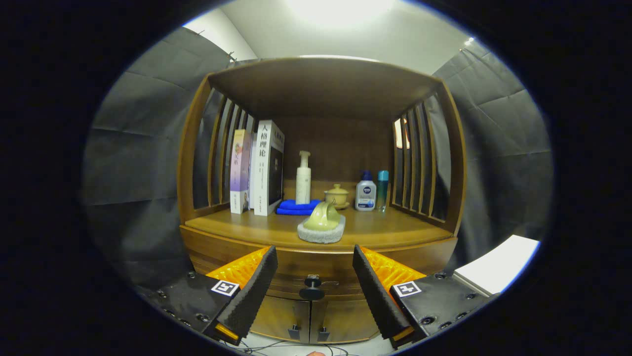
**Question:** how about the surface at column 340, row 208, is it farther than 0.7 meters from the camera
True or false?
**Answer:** False

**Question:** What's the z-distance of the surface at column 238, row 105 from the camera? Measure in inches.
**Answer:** Roughly 16.1 inches

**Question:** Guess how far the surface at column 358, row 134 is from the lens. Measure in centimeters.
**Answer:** Roughly 56.7 centimeters

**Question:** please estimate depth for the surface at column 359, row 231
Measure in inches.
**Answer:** Roughly 11.7 inches

